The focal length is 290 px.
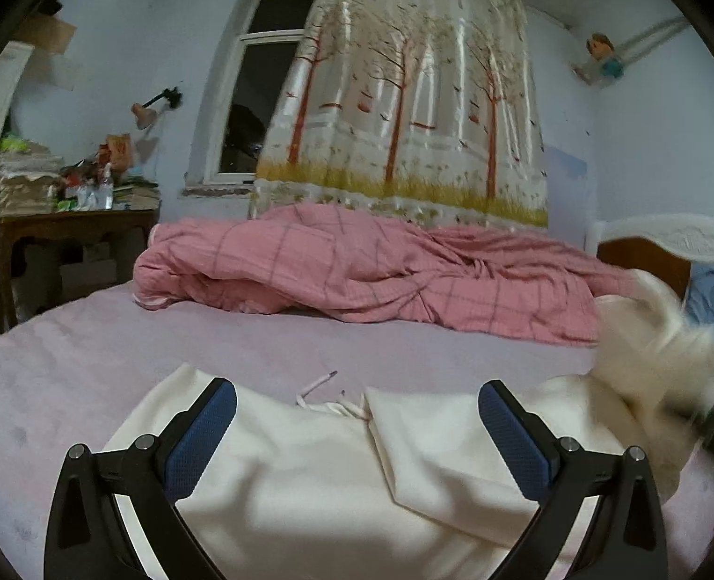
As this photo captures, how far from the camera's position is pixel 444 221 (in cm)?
109.8

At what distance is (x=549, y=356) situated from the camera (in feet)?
1.573

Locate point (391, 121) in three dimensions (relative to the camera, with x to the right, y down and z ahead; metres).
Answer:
(0.154, -0.750, 1.118)

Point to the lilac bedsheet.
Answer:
(76, 359)

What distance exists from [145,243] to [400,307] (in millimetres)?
1261

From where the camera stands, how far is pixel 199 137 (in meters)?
1.163

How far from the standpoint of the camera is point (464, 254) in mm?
812

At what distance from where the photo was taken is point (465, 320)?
595 millimetres

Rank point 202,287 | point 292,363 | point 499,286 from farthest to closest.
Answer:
point 499,286 > point 202,287 > point 292,363

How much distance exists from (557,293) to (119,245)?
1787mm

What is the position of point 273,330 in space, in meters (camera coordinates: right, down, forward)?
(-0.144, 0.070, 0.476)

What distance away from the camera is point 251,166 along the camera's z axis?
1.320m

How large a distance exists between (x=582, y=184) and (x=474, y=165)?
0.780 meters

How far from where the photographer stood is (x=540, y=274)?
2.073ft

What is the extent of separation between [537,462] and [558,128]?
1753 millimetres

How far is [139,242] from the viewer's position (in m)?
1.103

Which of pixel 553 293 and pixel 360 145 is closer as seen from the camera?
pixel 553 293

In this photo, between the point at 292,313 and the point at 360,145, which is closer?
the point at 292,313
